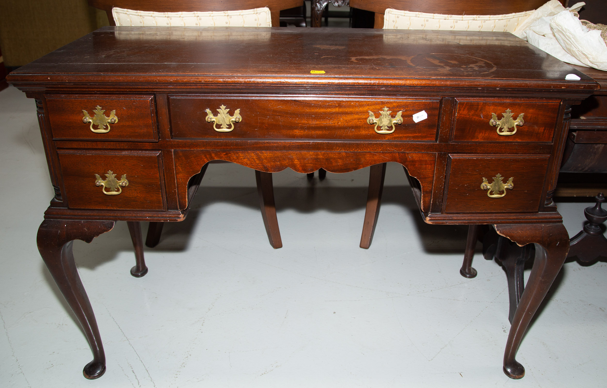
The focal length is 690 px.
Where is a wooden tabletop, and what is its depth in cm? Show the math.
Pixel: (301, 60)
Edge pixels: (12, 73), (590, 77)
Size in pixels = √((590 - 12)² + (77 - 73)²) = 578 px
Actual size ≈ 124.2 cm
Depth = focal length · actual size / size in pixels = 690 · 124.2 / 578 = 148.3 cm
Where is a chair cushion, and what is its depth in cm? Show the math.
Pixel: (193, 18)
Edge pixels: (114, 18), (271, 18)
Size in pixels = 271 - 114 = 157 px
Actual size ≈ 44.5 cm
Depth = focal length · actual size / size in pixels = 690 · 44.5 / 157 = 195.6 cm
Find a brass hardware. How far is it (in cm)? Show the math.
Pixel: (385, 120)
Edge pixels: (366, 121), (402, 119)
Size in pixels = √((402 - 366)² + (121 - 119)²) = 36 px
Actual size ≈ 7.0 cm
Depth = focal length · actual size / size in pixels = 690 · 7.0 / 36 = 134.2 cm
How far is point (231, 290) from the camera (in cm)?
189.8
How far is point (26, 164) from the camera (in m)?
2.681
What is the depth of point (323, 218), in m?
2.289
